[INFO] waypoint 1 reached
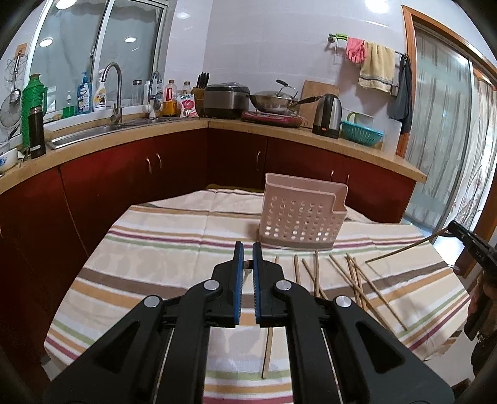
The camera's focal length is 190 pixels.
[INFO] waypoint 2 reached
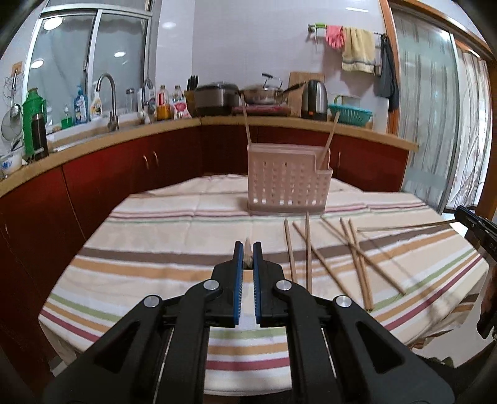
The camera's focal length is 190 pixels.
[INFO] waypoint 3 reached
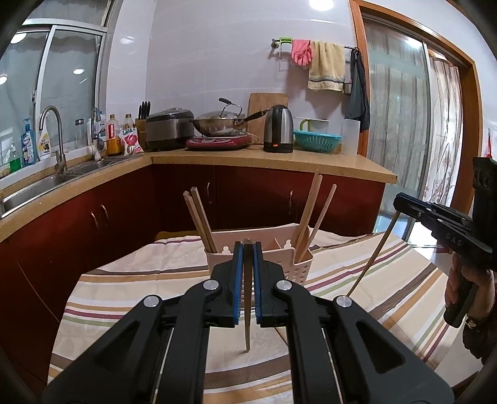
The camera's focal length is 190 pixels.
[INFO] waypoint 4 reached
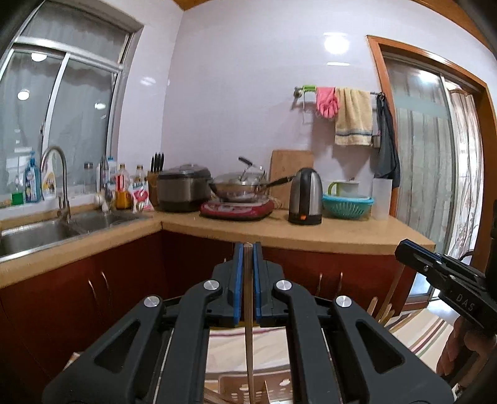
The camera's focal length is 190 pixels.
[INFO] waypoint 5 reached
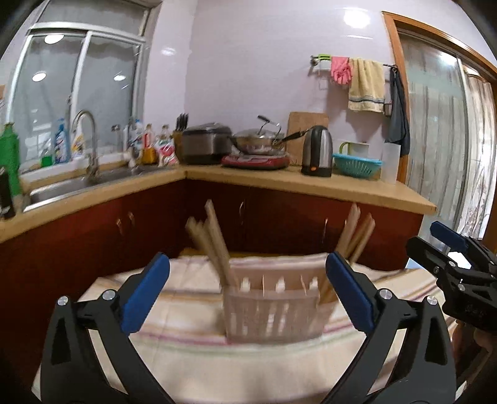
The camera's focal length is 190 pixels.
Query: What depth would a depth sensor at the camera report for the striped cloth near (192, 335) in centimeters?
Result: 28.2
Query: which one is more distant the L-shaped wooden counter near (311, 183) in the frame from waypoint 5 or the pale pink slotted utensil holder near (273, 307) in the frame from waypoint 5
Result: L-shaped wooden counter
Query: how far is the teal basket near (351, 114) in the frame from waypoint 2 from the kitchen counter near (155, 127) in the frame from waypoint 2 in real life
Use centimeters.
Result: 101.9
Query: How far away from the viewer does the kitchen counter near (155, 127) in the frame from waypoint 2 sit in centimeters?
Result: 73.8
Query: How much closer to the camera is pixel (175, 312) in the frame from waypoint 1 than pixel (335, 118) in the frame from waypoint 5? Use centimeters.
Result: 98.1
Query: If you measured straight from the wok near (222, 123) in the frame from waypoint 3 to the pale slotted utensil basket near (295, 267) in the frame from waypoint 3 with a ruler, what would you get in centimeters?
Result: 82.8
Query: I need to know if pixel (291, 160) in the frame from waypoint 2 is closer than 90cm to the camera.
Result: yes
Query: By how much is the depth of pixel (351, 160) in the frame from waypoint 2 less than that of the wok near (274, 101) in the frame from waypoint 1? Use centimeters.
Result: 20.6
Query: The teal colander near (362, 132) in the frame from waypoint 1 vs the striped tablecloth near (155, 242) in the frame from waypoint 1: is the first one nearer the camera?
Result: no
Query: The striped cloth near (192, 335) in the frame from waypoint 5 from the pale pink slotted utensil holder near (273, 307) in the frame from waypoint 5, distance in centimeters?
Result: 18.0
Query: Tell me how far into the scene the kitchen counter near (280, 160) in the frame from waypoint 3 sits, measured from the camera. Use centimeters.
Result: 71.9
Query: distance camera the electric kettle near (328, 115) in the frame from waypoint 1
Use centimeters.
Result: 82.0
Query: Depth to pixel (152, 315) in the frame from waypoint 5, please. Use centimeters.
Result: 30.9
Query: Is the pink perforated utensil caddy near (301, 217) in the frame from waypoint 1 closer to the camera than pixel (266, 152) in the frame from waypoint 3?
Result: yes
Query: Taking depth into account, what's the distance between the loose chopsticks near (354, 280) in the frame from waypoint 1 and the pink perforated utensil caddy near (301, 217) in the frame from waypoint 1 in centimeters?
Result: 17.9
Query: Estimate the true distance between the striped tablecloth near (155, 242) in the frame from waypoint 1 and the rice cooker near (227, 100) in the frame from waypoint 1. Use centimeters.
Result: 95.2
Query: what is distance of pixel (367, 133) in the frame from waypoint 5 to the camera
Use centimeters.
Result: 97.3
